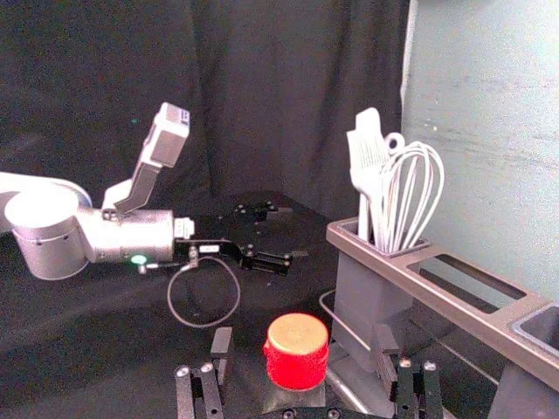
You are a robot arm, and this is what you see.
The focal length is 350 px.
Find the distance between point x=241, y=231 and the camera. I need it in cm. 40.2
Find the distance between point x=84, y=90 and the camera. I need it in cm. 66.0
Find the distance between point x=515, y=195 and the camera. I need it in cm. 69.1
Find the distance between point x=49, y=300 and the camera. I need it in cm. 45.8
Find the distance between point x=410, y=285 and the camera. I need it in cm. 23.3
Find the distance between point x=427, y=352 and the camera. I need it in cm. 38.3
